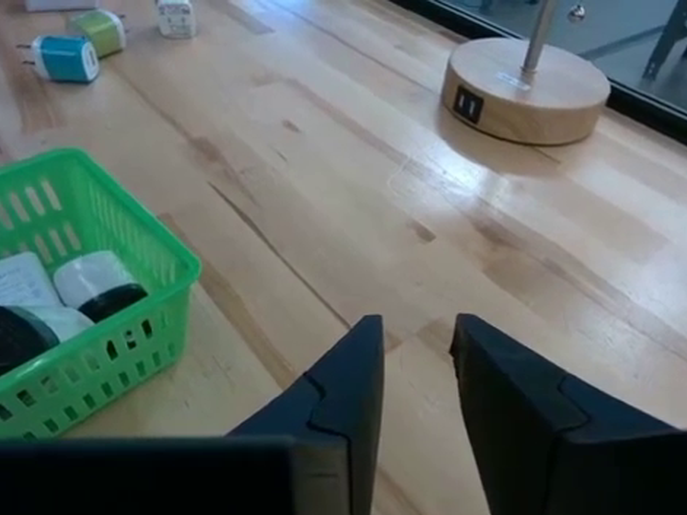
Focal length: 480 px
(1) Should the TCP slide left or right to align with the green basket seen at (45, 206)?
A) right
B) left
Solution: B
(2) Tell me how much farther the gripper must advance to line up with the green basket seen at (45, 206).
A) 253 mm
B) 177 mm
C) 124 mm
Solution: C
